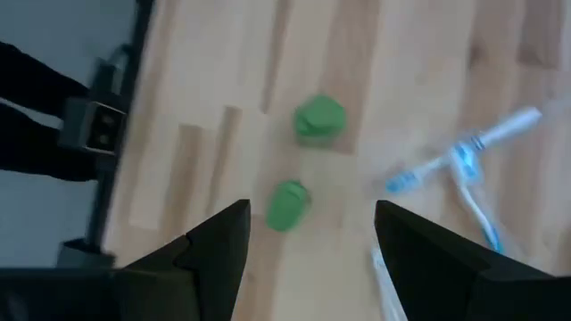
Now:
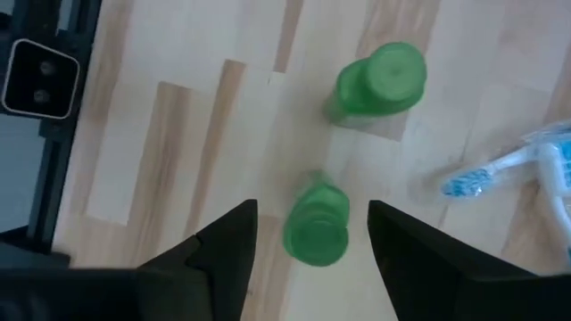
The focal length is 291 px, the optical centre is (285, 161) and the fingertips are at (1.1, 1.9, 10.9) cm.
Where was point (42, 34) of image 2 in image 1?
[105, 97]
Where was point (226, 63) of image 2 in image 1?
[226, 109]
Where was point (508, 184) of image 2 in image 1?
[433, 181]
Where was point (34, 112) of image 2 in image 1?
[100, 149]
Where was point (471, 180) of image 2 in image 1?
[406, 179]
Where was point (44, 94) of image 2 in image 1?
[105, 137]
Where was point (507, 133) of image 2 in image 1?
[428, 143]
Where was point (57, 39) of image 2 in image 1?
[113, 100]
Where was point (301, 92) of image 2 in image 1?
[279, 124]
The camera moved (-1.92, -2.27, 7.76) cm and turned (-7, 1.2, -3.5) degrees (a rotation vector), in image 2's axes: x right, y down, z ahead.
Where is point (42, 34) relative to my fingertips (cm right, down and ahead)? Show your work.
In image 1: (105, 97)
Lens distortion: small
Corrected for the turn = (105, 97) rotated by (7, -1.2, 3.5) degrees = (95, 46)
Shift in x = 95 - 42 = 53 px
Pixels from centre = 95 - 285 = -190 px
Depth = (focal length * move right - pixels from centre * move ahead) / shift = (291 * (-1.92) - (-190) * 7.76) / 53 = (-558.72 - (-1474.4)) / 53 = 915.68 / 53 = 17.3 cm
Right of the camera ≈ -14.7 cm
Down from the camera ≈ -7.7 cm
Offset = (right, down, depth) - fingertips = (-14.7, -7.7, 17.3) - (1.1, 1.9, 10.9) = (-15.8, -9.6, 6.4) cm
Between the fingers? no
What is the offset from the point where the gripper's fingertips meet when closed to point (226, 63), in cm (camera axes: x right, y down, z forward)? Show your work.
In image 1: (226, 109)
Lens distortion: small
Corrected for the turn = (226, 109) rotated by (7, -1.2, 3.5) degrees = (222, 67)
Shift in x = 222 - 226 = -4 px, too small to triangulate
Depth by eye ≈ 20.4 cm
Right of the camera = (x - centre x) * depth / focal length = (226 - 285) * 20.4 / 291 = -4.1 cm
Down from the camera = (y - centre y) * depth / focal length = (63 - 161) * 20.4 / 291 = -6.9 cm
Offset = (right, down, depth) - fingertips = (-4.1, -6.9, 20.4) - (1.1, 1.9, 10.9) = (-5.2, -8.8, 9.5) cm
Between the fingers? no
